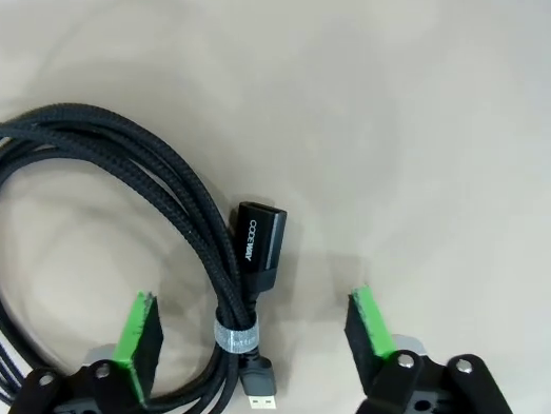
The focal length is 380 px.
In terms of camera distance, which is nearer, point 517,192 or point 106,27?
point 106,27

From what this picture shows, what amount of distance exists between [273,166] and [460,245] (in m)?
0.09

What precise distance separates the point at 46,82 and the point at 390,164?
135 mm

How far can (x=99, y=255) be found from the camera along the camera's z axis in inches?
5.57

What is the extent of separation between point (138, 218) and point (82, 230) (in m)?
0.03

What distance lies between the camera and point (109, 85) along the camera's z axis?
0.12 meters

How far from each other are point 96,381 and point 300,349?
9.4 cm

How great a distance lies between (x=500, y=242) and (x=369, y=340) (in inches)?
3.42

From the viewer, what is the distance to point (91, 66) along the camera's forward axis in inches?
4.78

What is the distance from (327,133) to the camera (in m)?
0.13

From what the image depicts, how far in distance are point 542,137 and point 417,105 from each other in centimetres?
6.7

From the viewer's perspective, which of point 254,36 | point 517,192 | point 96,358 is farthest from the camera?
point 517,192

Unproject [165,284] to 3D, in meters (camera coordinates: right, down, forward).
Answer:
(-0.044, 0.031, 0.147)

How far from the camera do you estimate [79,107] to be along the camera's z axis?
0.12 meters

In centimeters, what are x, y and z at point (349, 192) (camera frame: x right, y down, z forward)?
(2.8, -0.5, 14.1)

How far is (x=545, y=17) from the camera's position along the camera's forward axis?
125 mm

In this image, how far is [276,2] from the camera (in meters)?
0.12

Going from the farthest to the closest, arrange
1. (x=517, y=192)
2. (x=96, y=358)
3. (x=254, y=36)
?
(x=517, y=192)
(x=254, y=36)
(x=96, y=358)

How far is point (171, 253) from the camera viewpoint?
0.14m

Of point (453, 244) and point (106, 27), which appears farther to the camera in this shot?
point (453, 244)

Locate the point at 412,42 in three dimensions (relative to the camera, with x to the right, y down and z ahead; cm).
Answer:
(5.1, -6.1, 12.7)

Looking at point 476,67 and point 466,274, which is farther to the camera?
point 466,274

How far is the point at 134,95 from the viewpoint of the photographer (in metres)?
0.13
